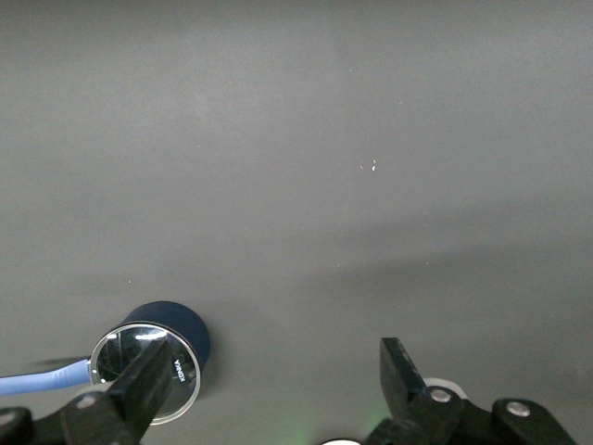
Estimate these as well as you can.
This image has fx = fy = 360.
The distance from the dark pot near (189, 325) to the surface at (435, 181) is 46.2cm.
The distance from the surface at (148, 337) to the surface at (254, 286) is 18.2cm.
The distance from the surface at (506, 56) to the surface at (137, 167) is 58.0cm.
The distance from the surface at (86, 273) to the surface at (348, 380) is 49.6cm.
